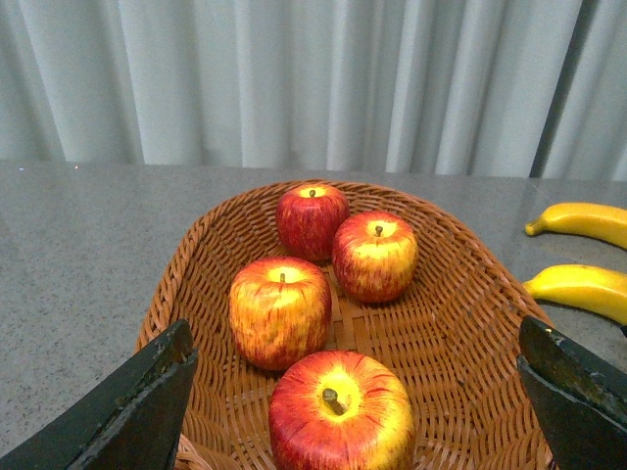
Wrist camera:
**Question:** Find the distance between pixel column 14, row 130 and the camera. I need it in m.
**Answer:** ~0.639 m.

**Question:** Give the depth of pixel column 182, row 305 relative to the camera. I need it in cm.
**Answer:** ~25.8 cm.

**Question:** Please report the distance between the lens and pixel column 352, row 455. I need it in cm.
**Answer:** ~15.6 cm.

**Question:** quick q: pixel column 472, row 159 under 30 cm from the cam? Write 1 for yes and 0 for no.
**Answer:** 0

